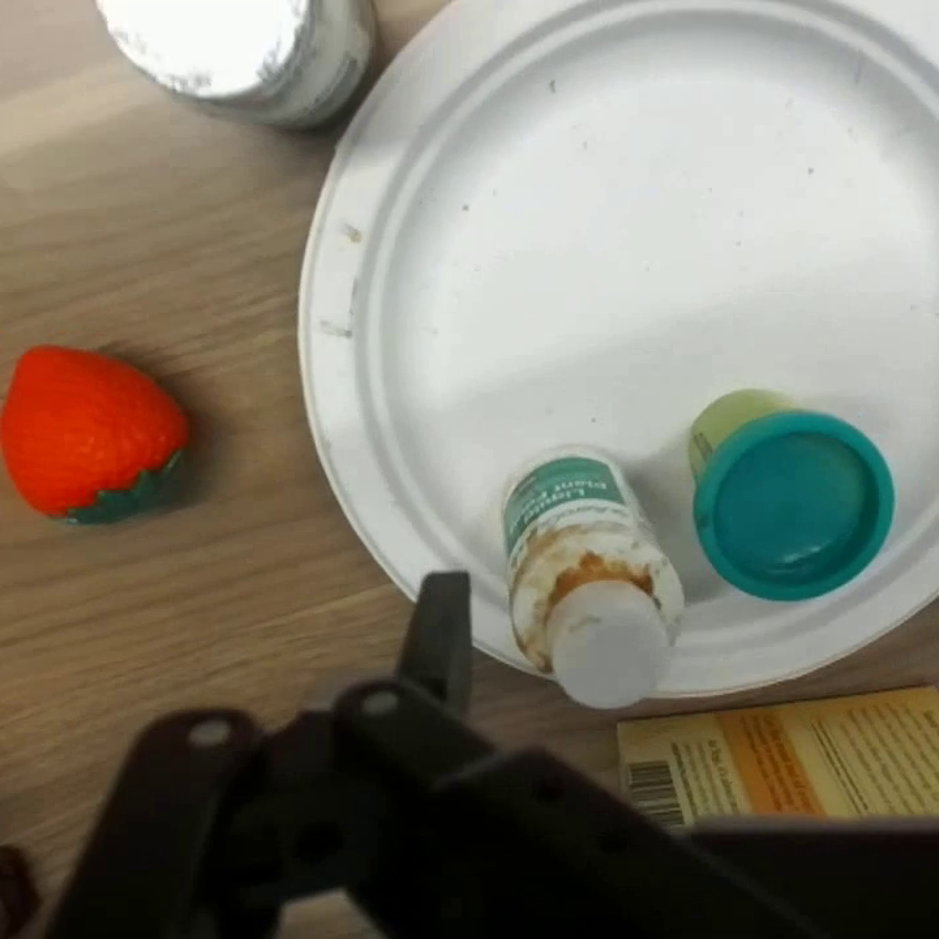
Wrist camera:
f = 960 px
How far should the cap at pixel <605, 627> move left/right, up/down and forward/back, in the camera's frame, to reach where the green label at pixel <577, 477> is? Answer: 0.4 centimetres left; 3.2 centimetres up; 5.7 centimetres forward
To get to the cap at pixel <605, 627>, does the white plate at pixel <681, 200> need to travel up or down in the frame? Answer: down
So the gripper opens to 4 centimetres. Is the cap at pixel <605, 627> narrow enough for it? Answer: yes
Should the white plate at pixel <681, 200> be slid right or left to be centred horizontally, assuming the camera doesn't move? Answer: left
